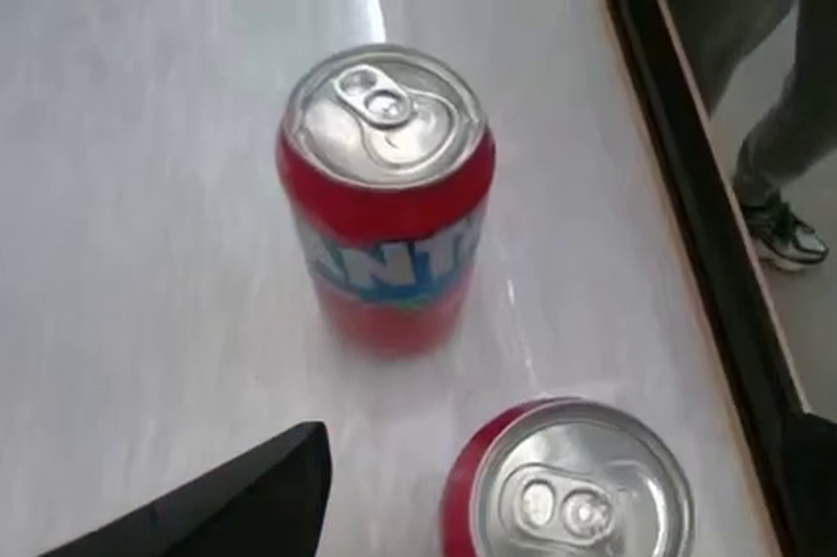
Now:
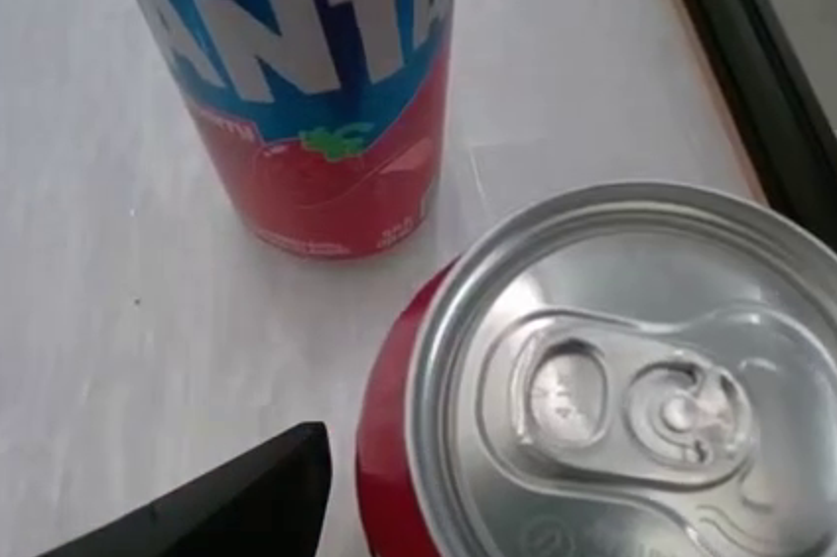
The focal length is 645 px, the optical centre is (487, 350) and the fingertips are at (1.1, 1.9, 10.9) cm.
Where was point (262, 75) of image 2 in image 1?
[371, 279]
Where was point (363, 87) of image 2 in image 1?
[428, 281]
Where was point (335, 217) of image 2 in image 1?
[400, 335]
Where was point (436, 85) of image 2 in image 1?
[469, 265]
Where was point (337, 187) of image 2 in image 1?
[403, 323]
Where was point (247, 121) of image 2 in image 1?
[353, 293]
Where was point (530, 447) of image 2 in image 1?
[520, 532]
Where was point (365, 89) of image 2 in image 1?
[429, 282]
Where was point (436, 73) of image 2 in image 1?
[470, 261]
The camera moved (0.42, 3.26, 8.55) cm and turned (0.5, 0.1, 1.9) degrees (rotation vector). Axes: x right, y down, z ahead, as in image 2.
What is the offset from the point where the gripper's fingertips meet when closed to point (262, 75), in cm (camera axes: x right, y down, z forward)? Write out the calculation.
In image 1: (371, 279)
Lens distortion: small
With the camera's turn undone = (371, 279) rotated by (-0.5, -0.1, -1.9) degrees = (368, 289)
Disparity in y = 289 - 75 = 214 px
Pixels from centre = 289 - 350 = -61 px
Depth = (focal length * move down - pixels from centre * move ahead) / disparity = (645 * 3.26 - (-61) * 8.55) / 214 = (2102.7 - (-521.55)) / 214 = 2624.25 / 214 = 12.3 cm
Right of the camera = (x - centre x) * depth / focal length = (262 - 487) * 12.3 / 645 = -4.3 cm
Down from the camera = (y - centre y) * depth / focal length = (75 - 350) * 12.3 / 645 = -5.2 cm
Offset = (right, down, depth) - fingertips = (-4.3, -5.2, 12.3) - (1.1, 1.9, 10.9) = (-5.4, -7.1, 1.4) cm
Between the fingers? no
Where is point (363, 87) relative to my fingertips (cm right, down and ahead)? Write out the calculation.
In image 1: (428, 281)
Lens distortion: small
With the camera's turn undone = (428, 281) rotated by (-0.5, -0.1, -1.9) degrees = (425, 289)
Disparity in y = 289 - 87 = 202 px
Pixels from centre = 289 - 350 = -61 px
Depth = (focal length * move down - pixels from centre * move ahead) / disparity = (645 * 3.26 - (-61) * 8.55) / 202 = (2102.7 - (-521.55)) / 202 = 2624.25 / 202 = 13.0 cm
Right of the camera = (x - centre x) * depth / focal length = (363 - 487) * 13.0 / 645 = -2.5 cm
Down from the camera = (y - centre y) * depth / focal length = (87 - 350) * 13.0 / 645 = -5.3 cm
Offset = (right, down, depth) - fingertips = (-2.5, -5.3, 13.0) - (1.1, 1.9, 10.9) = (-3.6, -7.2, 2.1) cm
Between the fingers? no
